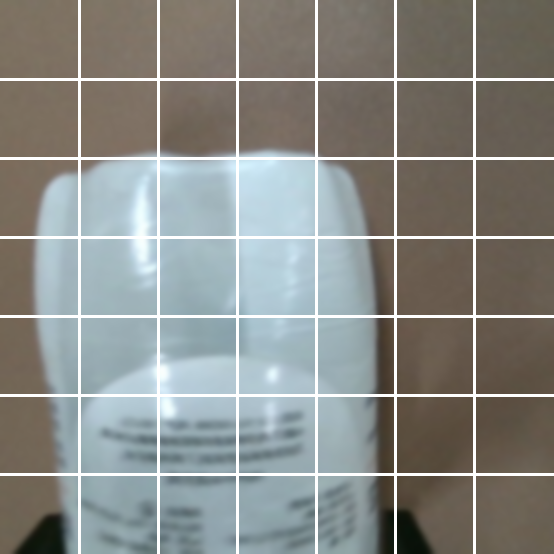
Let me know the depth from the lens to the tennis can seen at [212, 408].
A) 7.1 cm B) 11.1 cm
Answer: B)
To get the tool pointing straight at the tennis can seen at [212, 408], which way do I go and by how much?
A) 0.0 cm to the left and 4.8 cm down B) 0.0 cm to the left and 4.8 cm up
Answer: B)
